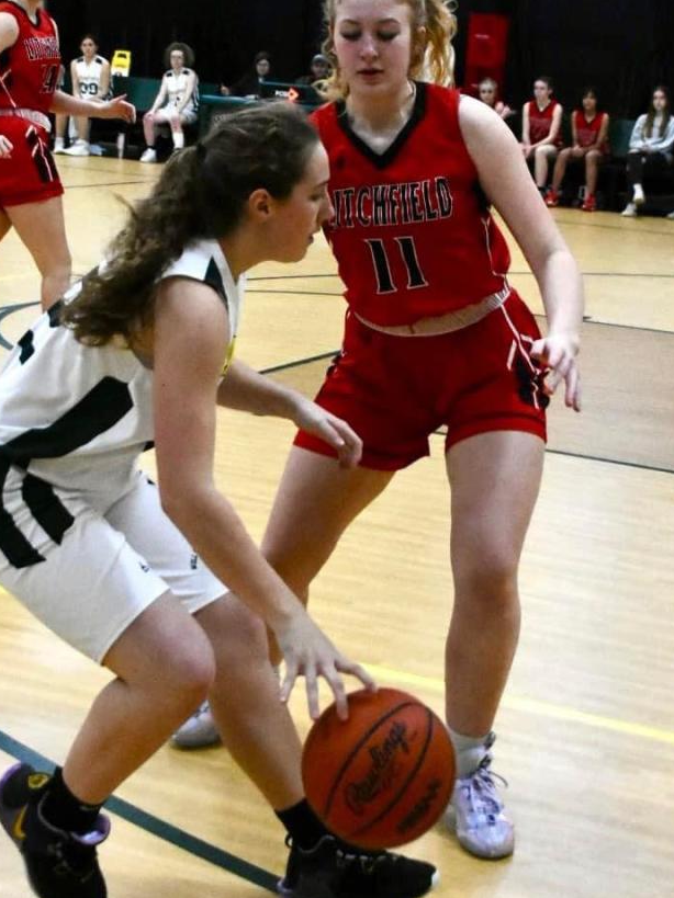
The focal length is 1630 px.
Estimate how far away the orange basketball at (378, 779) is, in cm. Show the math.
Edges: (378, 688), (378, 852)
True span ≈ 25.5 cm
Span in pixels = 852 - 688 = 164 px
Depth = focal length * true span / span in pixels = 1630 * 25.5 / 164 = 253.4 cm
